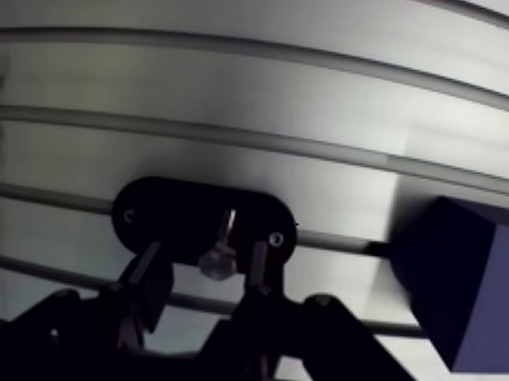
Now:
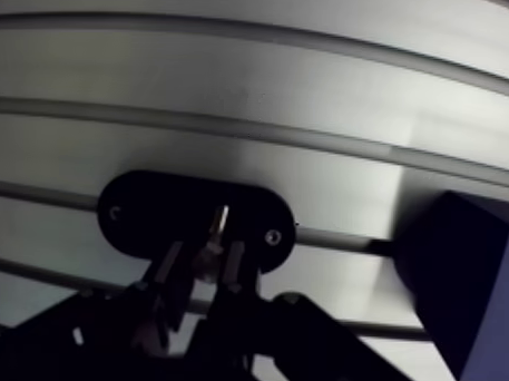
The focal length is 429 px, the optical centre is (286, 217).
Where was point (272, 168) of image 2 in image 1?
[275, 175]
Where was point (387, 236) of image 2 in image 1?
[384, 239]
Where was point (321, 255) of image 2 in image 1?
[321, 256]
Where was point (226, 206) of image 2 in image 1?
[233, 210]
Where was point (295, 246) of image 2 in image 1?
[297, 248]
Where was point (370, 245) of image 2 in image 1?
[368, 247]
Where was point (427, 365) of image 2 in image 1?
[423, 360]
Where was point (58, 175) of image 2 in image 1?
[75, 180]
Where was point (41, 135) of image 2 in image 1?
[60, 142]
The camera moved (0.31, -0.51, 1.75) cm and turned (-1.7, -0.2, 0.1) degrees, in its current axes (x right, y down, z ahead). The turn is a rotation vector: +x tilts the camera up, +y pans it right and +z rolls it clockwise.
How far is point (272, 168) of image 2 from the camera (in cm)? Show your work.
Same point in image 1: (275, 175)
Lens distortion: small
With the camera's turn undone = (275, 175) rotated by (1.7, 0.2, -0.1) degrees = (276, 162)
Parallax in y = 162 - 168 = -6 px, too small to triangulate
Depth ≈ 21.5 cm
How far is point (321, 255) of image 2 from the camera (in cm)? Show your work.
Same point in image 1: (321, 256)
Lens distortion: small
With the camera's turn undone = (321, 256) rotated by (1.7, 0.2, -0.1) degrees = (322, 243)
Parallax in y = 243 - 255 = -12 px
Pixels from centre = 243 - 217 = 26 px
Depth = (focal length × move down - pixels from centre × move ahead) / parallax = (429 × (-0.51) - 26 × 1.75) / (-12) = (-218.79 - 45.5) / (-12) = -264.29 / (-12) = 22.0 cm
